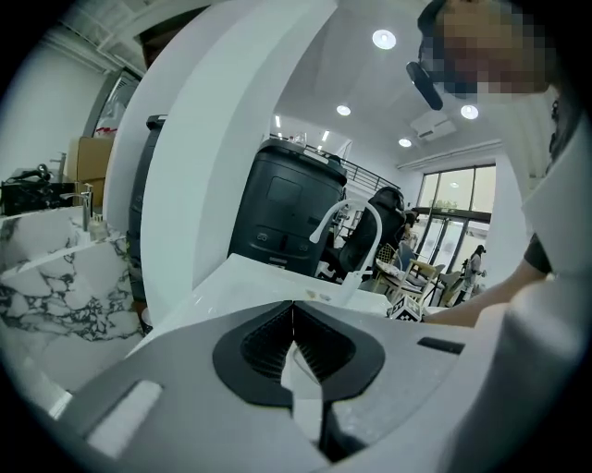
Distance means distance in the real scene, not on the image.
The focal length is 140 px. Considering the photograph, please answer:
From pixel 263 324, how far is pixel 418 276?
2495mm

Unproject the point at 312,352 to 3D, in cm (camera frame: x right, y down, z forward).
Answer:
(1.2, 8.4, 8.0)

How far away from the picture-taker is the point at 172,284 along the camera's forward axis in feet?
1.038

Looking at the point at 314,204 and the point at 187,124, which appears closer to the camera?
the point at 187,124

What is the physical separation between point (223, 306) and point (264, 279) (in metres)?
0.177

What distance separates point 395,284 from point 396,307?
3.502 ft

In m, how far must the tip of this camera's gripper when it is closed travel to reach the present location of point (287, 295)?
0.361

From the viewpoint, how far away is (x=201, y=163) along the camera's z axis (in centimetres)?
26.0

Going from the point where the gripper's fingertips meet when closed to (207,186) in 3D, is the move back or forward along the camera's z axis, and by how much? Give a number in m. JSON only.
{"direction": "forward", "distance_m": 0.163}

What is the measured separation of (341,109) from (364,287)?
5762 millimetres

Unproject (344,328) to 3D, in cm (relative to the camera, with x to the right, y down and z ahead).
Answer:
(2.7, 5.2, 6.4)

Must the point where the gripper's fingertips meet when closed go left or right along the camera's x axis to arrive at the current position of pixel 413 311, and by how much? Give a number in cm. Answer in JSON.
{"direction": "right", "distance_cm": 31.0}

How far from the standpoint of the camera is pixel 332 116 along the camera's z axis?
438.4cm

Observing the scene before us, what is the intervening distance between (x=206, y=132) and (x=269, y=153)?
434 mm

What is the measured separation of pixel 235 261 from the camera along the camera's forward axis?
483 millimetres

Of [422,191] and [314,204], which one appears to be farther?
[422,191]

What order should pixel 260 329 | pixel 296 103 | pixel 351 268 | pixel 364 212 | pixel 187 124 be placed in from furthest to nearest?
pixel 296 103, pixel 351 268, pixel 364 212, pixel 187 124, pixel 260 329

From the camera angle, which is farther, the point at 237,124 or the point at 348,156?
the point at 348,156

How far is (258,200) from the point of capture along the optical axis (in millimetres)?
671

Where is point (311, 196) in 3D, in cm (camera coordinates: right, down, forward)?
(8.9, -19.3, 71.9)

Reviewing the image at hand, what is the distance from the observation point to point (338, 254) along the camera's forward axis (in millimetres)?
1135

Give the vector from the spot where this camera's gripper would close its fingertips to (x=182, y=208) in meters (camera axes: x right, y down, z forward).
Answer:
(-0.274, -0.112, 0.168)

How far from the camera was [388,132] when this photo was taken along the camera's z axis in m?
4.121

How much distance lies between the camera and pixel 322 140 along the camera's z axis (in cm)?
526.3

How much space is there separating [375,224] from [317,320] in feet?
3.491

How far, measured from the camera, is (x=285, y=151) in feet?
2.009

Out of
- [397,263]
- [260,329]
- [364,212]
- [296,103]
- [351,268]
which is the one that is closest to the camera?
[260,329]
